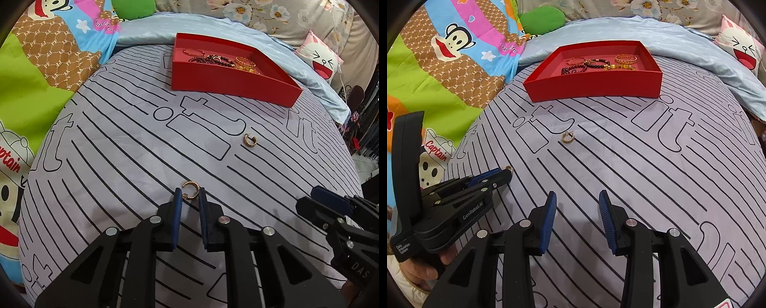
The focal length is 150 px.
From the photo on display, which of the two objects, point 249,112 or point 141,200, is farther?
point 249,112

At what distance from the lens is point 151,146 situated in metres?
0.151

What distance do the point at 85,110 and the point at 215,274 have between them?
0.834 ft

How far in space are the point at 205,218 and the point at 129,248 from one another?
0.048 meters

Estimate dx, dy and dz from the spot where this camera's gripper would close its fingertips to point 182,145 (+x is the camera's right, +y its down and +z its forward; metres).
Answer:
(-0.007, -0.043, 0.025)

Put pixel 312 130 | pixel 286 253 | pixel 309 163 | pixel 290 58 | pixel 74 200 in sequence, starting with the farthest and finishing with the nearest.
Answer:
pixel 290 58
pixel 312 130
pixel 309 163
pixel 74 200
pixel 286 253

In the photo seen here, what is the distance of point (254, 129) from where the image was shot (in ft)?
0.604

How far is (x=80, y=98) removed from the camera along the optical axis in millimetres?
179

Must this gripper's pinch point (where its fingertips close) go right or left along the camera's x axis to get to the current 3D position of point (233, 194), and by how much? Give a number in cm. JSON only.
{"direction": "right", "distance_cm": 4.3}

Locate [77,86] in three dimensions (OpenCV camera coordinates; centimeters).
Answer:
(-23.1, -13.9, 20.9)

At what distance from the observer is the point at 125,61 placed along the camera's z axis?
0.258m

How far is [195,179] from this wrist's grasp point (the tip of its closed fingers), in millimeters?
14

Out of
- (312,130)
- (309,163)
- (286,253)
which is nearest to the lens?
(286,253)

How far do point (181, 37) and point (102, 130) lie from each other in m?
0.332

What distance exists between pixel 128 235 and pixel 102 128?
13.7 cm

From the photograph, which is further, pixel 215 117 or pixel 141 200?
pixel 215 117

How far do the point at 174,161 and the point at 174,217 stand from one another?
0.230 ft

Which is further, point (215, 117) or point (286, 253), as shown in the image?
point (215, 117)

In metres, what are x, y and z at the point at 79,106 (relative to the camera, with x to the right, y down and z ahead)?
(-0.170, -0.074, 0.170)

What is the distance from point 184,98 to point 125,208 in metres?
0.162

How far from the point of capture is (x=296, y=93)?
202 millimetres

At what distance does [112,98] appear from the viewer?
18.6cm

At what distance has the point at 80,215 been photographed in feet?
0.330

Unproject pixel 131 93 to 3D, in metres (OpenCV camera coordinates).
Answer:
(-0.088, -0.090, 0.194)

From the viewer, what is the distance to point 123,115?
16.9 centimetres

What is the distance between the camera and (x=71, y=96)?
0.197 m

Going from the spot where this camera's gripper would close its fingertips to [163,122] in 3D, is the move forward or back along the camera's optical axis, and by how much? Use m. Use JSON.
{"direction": "forward", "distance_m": 0.040}
